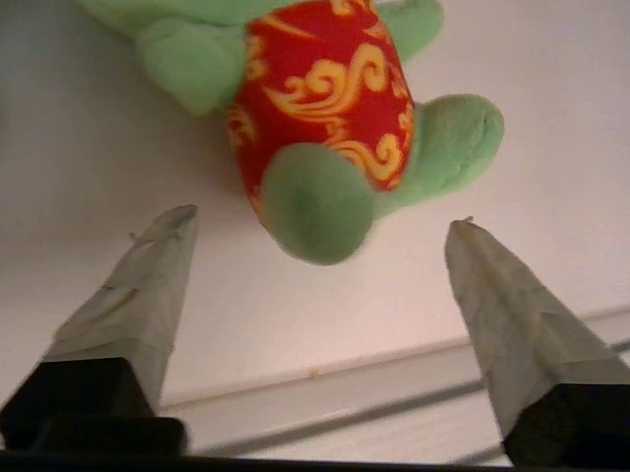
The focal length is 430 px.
1. Need depth of the frog at (323, 118) from the camera.
Approximately 165 millimetres
2. From the camera, how far is pixel (429, 279)?
Approximately 271 millimetres
3. Depth-wise, how much farther is pixel (540, 148) than pixel (400, 353)?
Approximately 72 millimetres
4. Next: pixel (416, 305) or pixel (31, 172), which is closer to the camera?
Pixel (31, 172)
5. Check whether the distance from the camera to pixel (307, 35) is below 240 millimetres. Write 1 for yes and 0 for no.
1
6. Give me the depth of pixel (361, 43).
Approximately 171 millimetres
7. distance pixel (429, 279) and the frog at (323, 118)
Approximately 145 millimetres
